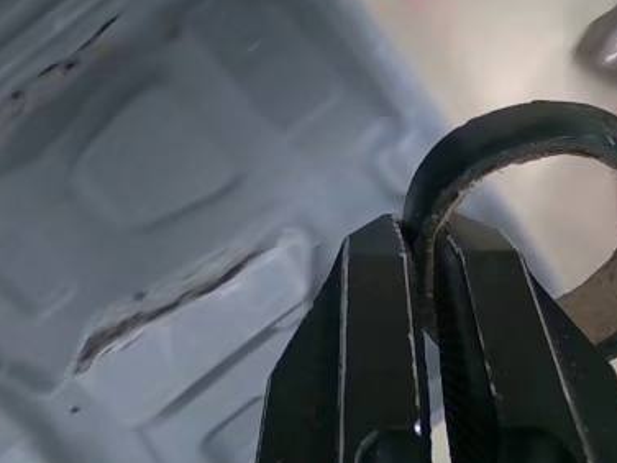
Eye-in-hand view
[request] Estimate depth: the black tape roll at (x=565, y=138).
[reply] 0.075m
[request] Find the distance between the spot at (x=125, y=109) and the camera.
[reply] 0.143m
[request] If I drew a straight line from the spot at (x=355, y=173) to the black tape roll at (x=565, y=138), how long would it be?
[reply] 0.075m
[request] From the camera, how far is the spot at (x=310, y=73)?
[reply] 0.140m
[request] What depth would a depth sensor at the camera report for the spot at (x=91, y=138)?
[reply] 0.144m
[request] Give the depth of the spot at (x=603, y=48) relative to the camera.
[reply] 0.135m
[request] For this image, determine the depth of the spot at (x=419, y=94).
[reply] 0.144m
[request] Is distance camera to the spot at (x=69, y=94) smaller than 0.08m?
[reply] no
